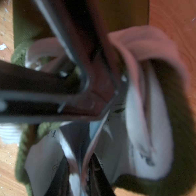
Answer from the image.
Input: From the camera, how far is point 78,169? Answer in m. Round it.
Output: 0.08 m
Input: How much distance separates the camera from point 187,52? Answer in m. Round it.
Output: 0.14 m
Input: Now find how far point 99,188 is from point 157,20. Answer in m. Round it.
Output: 0.15 m
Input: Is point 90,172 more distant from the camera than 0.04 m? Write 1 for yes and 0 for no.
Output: 1
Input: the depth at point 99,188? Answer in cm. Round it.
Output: 6 cm
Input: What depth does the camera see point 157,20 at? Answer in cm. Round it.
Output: 13 cm
